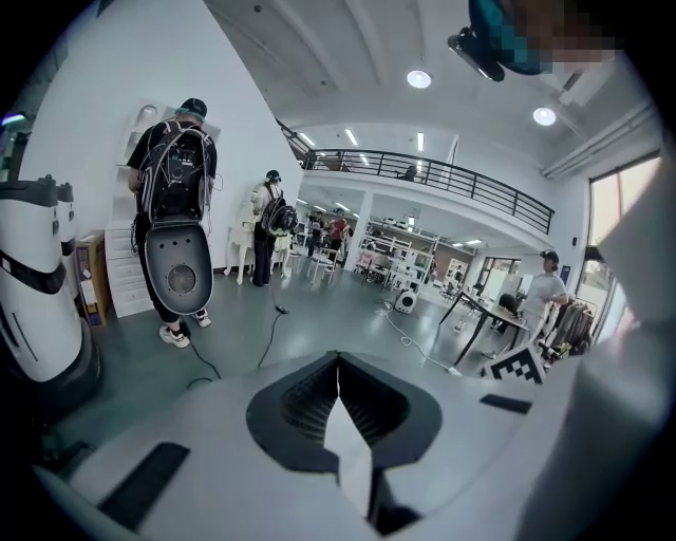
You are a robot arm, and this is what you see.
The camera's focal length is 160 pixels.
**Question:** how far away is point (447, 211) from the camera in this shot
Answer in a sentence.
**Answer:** Point (447, 211) sits about 11.9 ft away.

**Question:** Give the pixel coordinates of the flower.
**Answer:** I can't find the flower in this picture.

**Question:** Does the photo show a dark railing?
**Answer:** Yes

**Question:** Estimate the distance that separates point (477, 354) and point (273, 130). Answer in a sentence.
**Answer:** They're about 16.4 ft apart.

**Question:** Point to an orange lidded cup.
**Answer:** I don't see an orange lidded cup.

